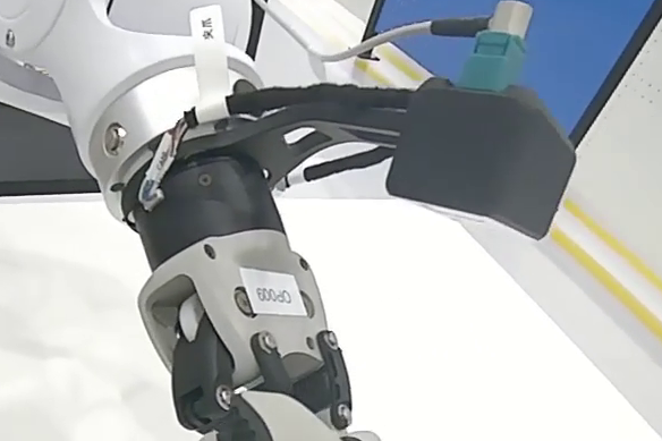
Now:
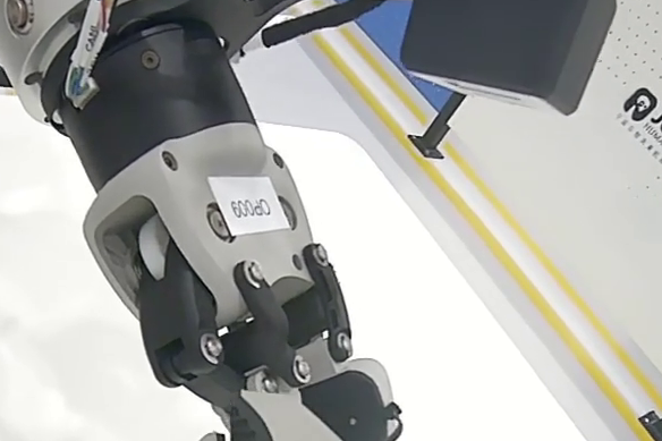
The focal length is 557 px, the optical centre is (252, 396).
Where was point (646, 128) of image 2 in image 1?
out of view
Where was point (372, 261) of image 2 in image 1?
[454, 318]
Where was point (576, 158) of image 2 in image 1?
out of view
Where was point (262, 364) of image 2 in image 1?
hidden
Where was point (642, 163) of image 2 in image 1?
out of view
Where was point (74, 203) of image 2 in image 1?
hidden
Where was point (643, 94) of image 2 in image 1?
out of view
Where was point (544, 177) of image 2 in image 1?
out of view
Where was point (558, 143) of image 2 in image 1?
out of view
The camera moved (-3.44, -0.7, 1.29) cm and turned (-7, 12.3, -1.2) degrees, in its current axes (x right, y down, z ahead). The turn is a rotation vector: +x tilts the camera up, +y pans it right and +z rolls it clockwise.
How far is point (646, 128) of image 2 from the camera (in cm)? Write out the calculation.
In image 1: out of view, so can't triangulate
Depth ~ 146.9 cm
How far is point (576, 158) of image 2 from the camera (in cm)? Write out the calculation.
In image 1: out of view, so can't triangulate
Depth ~ 161.0 cm
